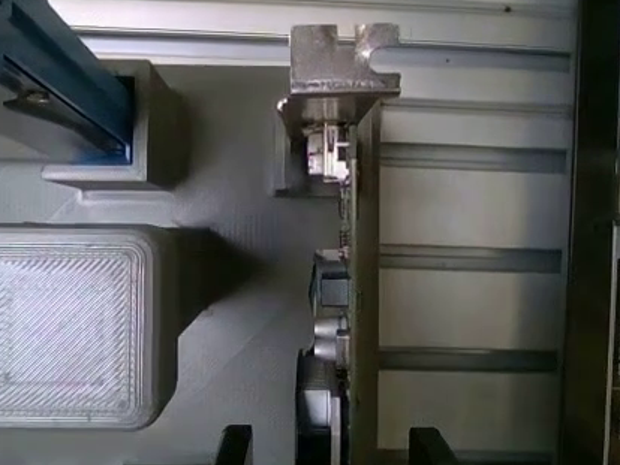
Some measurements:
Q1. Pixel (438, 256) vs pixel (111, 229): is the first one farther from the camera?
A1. Yes.

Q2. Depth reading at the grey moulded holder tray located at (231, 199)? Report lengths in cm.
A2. Approximately 22.1 cm.

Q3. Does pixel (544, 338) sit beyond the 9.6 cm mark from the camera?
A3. Yes.

